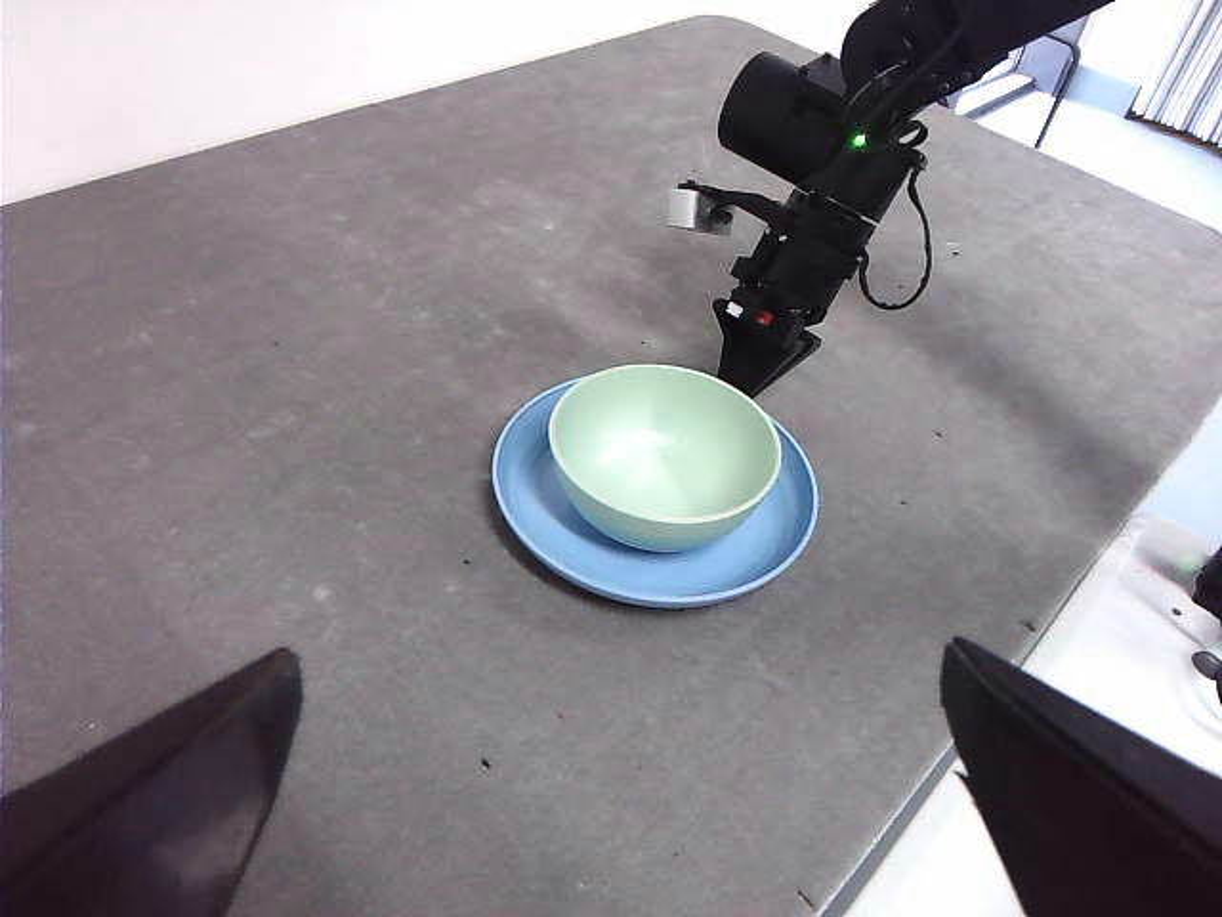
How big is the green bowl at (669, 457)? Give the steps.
True size ≈ 13.4 cm
Opposite edges: (554, 458), (779, 458)
Size in the image = 779 - 554 = 225 px
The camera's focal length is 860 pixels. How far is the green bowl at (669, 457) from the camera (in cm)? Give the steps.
Distance = focal length · true size / size in the image = 860 · 13.4 / 225 = 51.2 cm
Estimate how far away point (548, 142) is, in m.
0.880
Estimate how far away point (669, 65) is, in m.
1.046
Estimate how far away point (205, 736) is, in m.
0.098
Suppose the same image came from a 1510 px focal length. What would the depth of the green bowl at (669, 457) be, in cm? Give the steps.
Distance = focal length · true size / size in the image = 1510 · 13.4 / 225 = 89.9 cm
